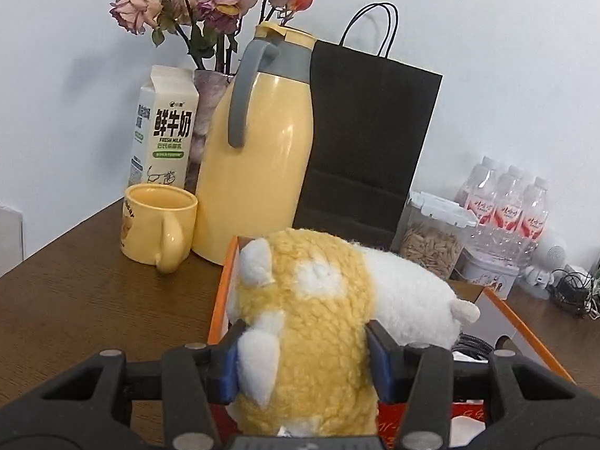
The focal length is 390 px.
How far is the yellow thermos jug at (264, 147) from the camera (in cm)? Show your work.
Physical size: about 13.0 cm
Edge pixels: (207, 134), (308, 157)
Apparent size = sqrt((308 - 207)^2 + (157 - 134)^2) = 104 px
Distance from the camera = focal length * physical size / apparent size = 390 * 13.0 / 104 = 48.8 cm
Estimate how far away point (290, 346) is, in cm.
12.5
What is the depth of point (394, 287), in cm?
16.1
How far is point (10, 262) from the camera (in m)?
0.801
